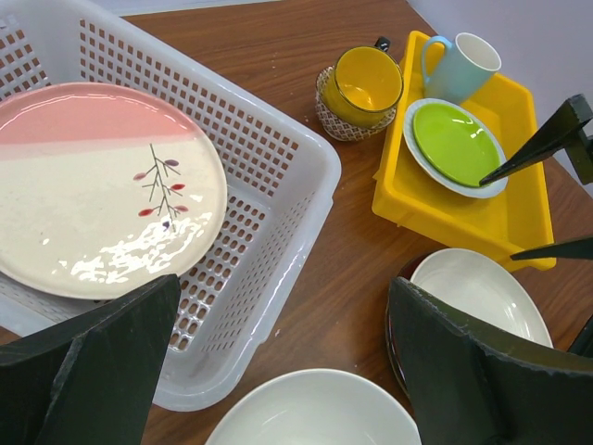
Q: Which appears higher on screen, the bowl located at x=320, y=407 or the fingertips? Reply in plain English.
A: The fingertips are higher in the image.
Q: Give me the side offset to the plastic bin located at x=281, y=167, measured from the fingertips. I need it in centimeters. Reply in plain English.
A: Should be 1.3 cm left.
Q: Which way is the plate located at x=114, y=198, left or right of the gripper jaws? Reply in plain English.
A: Left, no doubt.
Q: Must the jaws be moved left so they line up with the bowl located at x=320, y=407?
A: No
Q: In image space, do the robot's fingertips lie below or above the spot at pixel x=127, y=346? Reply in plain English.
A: The robot's fingertips appear above the spot at pixel x=127, y=346 in the shot.
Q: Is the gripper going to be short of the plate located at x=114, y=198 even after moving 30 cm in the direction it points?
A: No
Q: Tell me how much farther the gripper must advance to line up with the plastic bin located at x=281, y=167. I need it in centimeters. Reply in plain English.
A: Still 22.0 cm.
